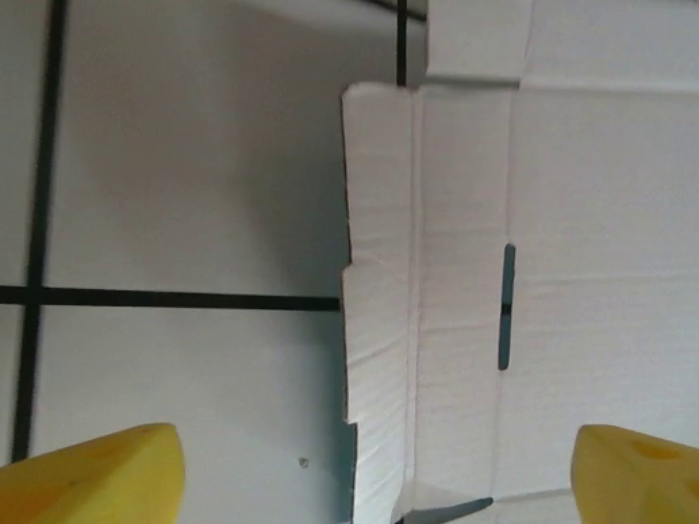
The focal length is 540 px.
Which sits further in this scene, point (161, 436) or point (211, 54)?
point (211, 54)

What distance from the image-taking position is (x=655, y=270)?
180 mm

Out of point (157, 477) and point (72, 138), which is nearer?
point (157, 477)

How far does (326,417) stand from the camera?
155mm

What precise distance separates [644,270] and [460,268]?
2.89 inches

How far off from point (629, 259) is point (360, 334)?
0.10 m

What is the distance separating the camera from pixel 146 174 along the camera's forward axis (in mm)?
135

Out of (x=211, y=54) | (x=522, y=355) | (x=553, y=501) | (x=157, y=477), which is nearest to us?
(x=157, y=477)

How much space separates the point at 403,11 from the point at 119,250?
0.12 m

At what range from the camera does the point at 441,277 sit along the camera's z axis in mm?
154

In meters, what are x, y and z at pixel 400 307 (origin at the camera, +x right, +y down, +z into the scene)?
(0.014, 0.013, 0.149)

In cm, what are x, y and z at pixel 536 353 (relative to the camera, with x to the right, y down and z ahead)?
(5.9, 2.9, 16.8)

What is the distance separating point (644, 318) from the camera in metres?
0.18

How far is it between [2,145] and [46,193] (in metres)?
0.01

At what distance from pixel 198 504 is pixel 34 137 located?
0.10m

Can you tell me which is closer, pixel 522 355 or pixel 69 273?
pixel 69 273

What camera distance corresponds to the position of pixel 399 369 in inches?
6.00

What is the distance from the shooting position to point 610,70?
0.16m

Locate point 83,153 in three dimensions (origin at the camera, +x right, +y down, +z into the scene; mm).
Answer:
(-63, -26, 128)

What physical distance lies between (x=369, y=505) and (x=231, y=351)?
5.9 cm

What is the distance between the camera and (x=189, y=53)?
142 mm

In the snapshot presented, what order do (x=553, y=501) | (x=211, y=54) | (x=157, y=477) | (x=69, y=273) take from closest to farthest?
(x=157, y=477) → (x=69, y=273) → (x=211, y=54) → (x=553, y=501)

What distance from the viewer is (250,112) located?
0.492ft
